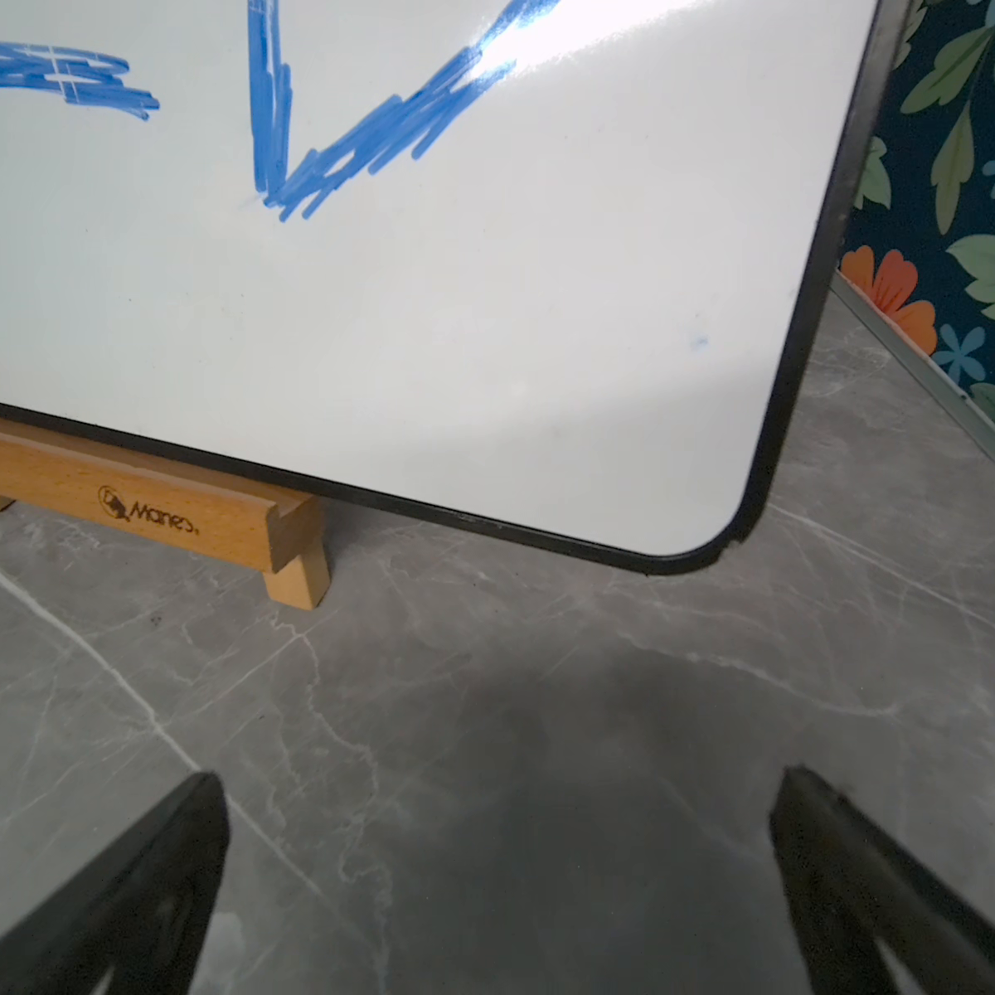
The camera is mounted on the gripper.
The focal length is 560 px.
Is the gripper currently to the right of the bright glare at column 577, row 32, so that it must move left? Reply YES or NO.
NO.
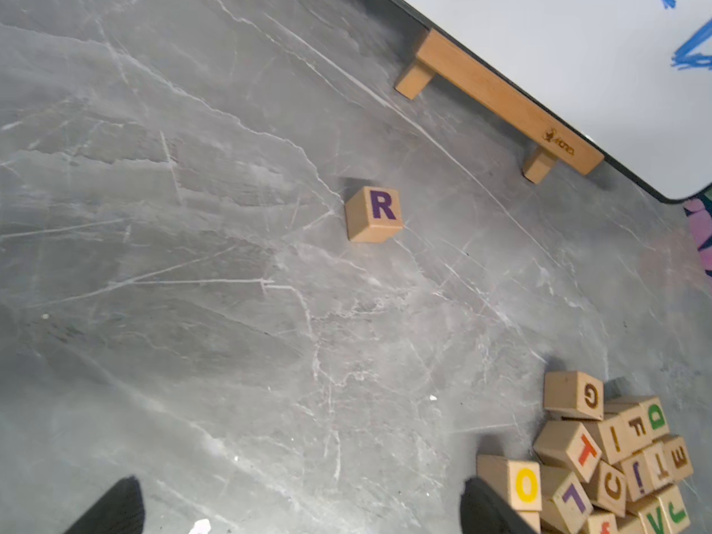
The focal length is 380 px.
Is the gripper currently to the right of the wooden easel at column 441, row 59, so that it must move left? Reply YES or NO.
NO.
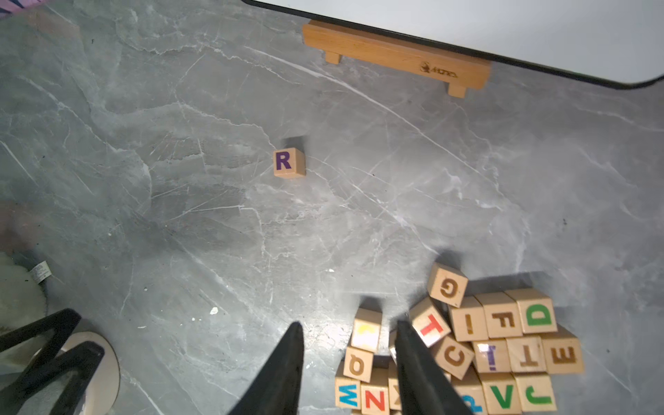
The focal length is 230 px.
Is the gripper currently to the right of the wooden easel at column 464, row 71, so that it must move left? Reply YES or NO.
NO.
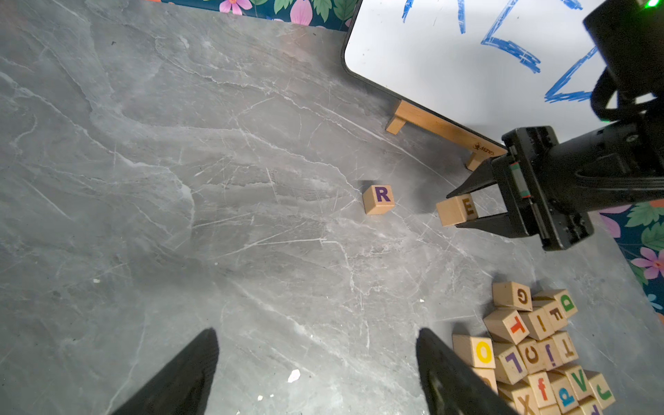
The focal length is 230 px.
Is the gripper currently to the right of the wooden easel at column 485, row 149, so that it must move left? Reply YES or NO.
NO.
